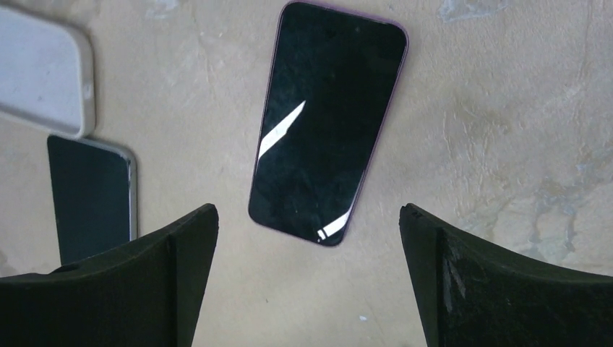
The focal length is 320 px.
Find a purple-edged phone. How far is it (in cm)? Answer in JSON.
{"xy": [341, 48], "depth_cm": 16.8}
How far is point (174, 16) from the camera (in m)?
0.188
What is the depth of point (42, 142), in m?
0.244
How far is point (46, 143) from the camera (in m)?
0.234
